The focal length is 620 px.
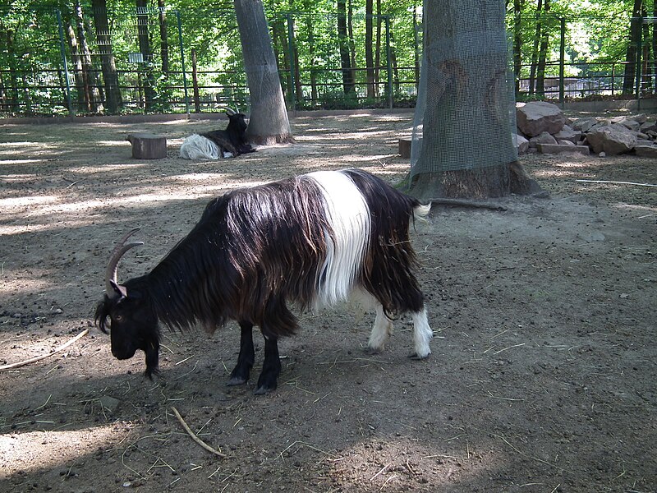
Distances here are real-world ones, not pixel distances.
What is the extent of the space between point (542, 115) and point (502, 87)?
3683mm

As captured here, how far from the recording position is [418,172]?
6562 mm

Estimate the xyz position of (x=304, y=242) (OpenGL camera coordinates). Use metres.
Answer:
(-0.13, 0.02, -3.30)

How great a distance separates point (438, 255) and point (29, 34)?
1650 centimetres

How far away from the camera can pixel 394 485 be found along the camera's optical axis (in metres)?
2.60

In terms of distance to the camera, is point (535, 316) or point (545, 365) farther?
point (535, 316)

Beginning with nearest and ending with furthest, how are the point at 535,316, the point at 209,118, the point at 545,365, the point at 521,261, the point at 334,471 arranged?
the point at 334,471 < the point at 545,365 < the point at 535,316 < the point at 521,261 < the point at 209,118

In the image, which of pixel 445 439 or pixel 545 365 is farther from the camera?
pixel 545 365

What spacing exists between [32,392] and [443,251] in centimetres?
338

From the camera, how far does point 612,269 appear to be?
15.8 ft

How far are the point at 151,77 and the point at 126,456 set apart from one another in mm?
17227

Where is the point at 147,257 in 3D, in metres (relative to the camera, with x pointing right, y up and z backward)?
(-1.61, -0.10, -5.46)

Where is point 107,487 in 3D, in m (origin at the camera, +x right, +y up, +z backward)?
(-0.96, -1.05, -2.68)

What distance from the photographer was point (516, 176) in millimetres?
6469

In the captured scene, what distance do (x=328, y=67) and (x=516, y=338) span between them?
1653 centimetres

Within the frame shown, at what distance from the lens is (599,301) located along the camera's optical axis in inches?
169

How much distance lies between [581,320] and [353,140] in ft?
28.8

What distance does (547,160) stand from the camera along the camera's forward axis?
8898 millimetres

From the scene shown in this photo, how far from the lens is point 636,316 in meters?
4.04

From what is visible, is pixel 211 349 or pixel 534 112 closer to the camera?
pixel 211 349

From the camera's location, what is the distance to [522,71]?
20266mm

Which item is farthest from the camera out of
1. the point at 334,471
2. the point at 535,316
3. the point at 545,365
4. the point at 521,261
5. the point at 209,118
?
the point at 209,118

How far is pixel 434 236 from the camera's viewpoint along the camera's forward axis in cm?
570
